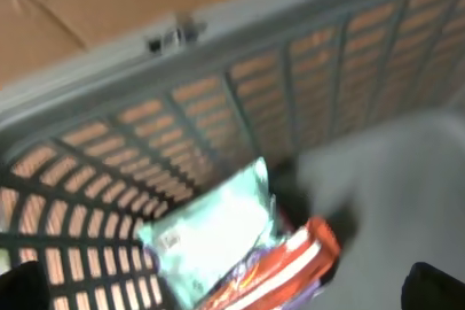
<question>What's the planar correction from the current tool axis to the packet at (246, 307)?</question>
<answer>It's 18 mm to the right and 174 mm down.</answer>
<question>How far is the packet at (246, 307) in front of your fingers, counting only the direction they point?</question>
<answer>144 mm from the fingertips.</answer>
